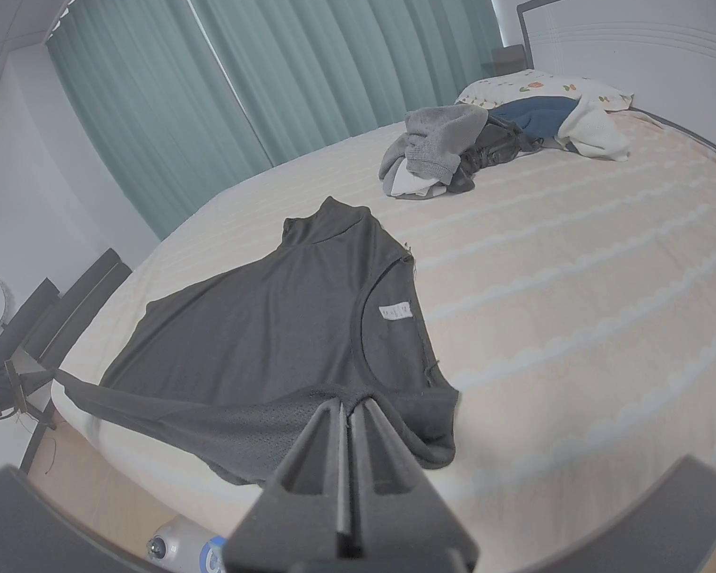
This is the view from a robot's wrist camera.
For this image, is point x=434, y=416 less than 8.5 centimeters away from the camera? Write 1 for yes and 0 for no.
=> 0
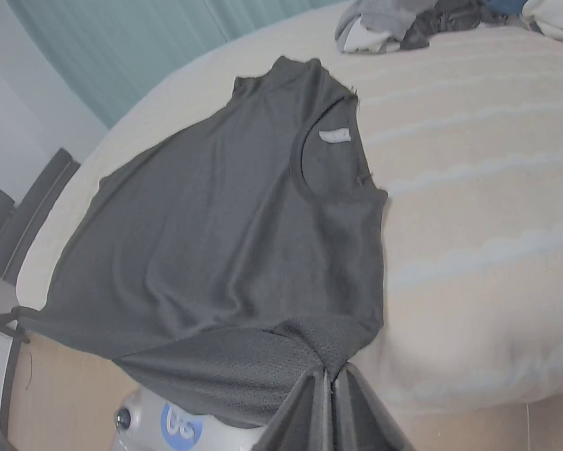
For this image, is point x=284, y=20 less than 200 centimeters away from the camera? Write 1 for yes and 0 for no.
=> 1
